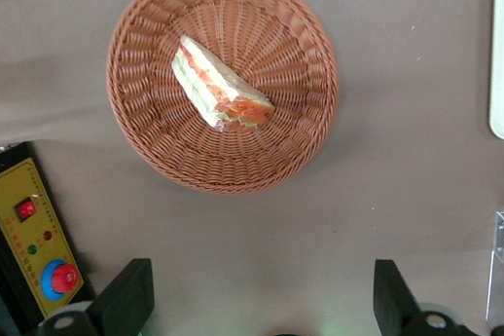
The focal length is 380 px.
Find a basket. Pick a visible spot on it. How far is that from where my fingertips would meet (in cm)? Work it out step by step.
Where the fingertips would meet: pixel (266, 265), depth ≈ 16.3 cm
Basket: pixel (141, 133), depth ≈ 50.7 cm
Forward = object depth − fingertip depth = 50.7 − 16.3 = 34.4 cm
Right of the fingertips ≈ -19.4 cm
Down from the fingertips ≈ -6.6 cm
Straight-line distance = √(forward² + right² + down²) = √(34.4² + (-19.4)² + (-6.6)²) = 40.0 cm
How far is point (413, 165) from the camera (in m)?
0.568
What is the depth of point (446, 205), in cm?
59.0
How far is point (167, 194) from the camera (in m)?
0.587
